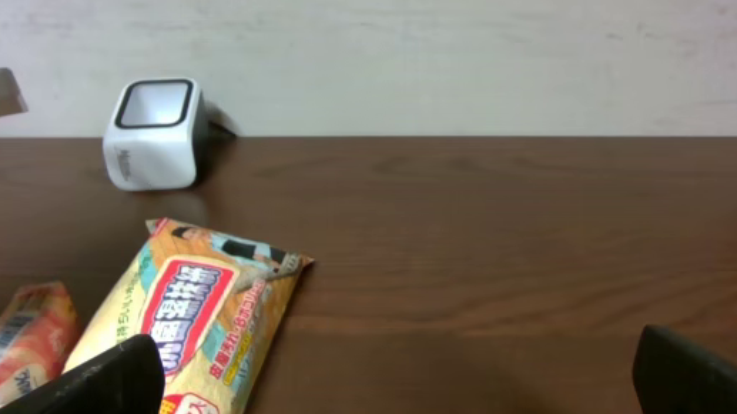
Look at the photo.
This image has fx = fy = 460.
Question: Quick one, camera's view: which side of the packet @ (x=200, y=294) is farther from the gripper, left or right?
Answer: left

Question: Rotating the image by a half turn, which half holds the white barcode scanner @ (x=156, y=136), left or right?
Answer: right

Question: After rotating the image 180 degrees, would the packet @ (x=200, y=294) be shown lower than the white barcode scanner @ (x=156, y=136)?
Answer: no

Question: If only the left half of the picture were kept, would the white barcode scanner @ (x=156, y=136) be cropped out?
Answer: no

